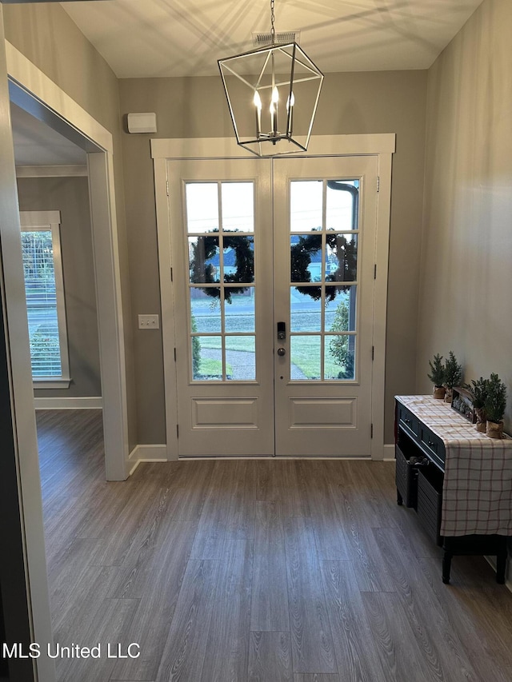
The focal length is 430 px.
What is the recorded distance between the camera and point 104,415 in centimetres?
319

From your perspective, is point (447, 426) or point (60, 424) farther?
point (60, 424)

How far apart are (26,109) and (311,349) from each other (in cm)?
238

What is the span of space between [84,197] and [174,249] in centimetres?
223

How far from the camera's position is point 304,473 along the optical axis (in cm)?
329

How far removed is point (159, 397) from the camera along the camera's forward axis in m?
3.51

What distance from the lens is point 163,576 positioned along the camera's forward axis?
220 centimetres

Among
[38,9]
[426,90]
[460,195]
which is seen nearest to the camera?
[38,9]

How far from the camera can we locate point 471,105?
8.16 feet

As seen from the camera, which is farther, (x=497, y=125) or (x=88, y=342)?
(x=88, y=342)

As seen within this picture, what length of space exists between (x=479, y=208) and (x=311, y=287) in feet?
4.24

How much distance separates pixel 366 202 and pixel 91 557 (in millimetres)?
2952

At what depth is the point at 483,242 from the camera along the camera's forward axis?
236 centimetres

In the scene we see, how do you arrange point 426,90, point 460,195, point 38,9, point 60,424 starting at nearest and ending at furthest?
point 38,9 → point 460,195 → point 426,90 → point 60,424

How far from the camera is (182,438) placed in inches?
140

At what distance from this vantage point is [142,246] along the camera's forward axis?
335 cm

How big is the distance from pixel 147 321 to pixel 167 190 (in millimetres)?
1020

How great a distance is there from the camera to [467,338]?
100 inches

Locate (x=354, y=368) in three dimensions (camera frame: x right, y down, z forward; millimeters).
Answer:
(782, 223, 3439)

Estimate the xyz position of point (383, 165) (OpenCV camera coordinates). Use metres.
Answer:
(0.95, -1.30, 3.19)

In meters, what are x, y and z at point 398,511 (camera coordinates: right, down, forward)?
(0.92, 1.09, 2.76)

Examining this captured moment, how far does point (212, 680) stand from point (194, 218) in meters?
2.81

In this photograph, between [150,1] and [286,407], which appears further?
[286,407]
